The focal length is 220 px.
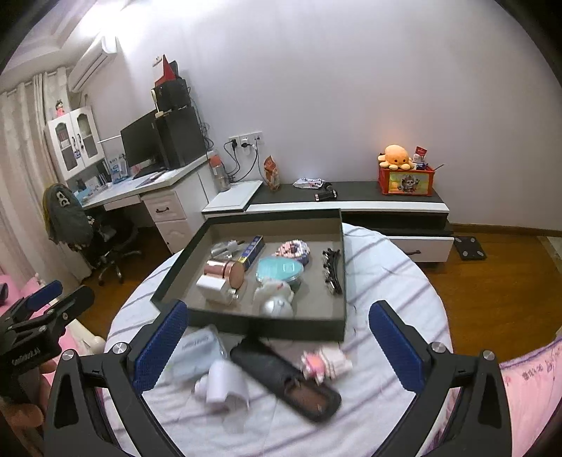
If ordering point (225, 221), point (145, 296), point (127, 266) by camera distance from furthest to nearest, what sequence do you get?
point (127, 266)
point (225, 221)
point (145, 296)

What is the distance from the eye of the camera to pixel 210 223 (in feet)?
1.505

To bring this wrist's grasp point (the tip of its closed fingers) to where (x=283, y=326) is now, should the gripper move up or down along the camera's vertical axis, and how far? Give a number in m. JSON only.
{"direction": "down", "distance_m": 0.061}

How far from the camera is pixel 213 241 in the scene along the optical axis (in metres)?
0.466

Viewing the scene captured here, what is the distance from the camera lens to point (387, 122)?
41.37 inches

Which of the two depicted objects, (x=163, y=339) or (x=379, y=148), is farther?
(x=379, y=148)

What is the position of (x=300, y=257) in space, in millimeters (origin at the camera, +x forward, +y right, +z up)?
(351, 38, -26)

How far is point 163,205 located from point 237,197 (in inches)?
18.60

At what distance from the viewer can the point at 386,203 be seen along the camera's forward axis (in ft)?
3.440

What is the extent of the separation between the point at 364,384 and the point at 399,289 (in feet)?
0.495

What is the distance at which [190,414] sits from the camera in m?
0.184

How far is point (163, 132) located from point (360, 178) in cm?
129.7

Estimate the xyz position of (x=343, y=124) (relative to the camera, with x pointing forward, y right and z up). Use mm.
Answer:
(1142, 405, 712)

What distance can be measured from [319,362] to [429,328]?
0.157 metres

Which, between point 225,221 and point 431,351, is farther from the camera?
point 225,221

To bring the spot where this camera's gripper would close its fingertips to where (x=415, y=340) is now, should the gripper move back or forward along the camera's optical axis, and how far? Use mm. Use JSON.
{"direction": "back", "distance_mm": 62}

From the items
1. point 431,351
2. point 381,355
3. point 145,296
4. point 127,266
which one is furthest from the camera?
point 127,266

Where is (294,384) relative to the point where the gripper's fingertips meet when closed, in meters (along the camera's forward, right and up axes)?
(0.067, 0.018, -0.118)

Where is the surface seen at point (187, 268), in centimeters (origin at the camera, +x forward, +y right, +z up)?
(37.8, -16.6, -5.0)

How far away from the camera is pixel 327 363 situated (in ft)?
0.653

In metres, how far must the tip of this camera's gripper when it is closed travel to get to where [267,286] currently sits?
0.149

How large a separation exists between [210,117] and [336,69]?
0.899 metres

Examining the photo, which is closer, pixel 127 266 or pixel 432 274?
pixel 432 274

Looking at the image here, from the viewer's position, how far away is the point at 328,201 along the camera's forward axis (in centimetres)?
116.5

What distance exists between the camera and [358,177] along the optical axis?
52.16 inches

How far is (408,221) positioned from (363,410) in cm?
110.2

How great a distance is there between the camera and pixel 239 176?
5.006 feet
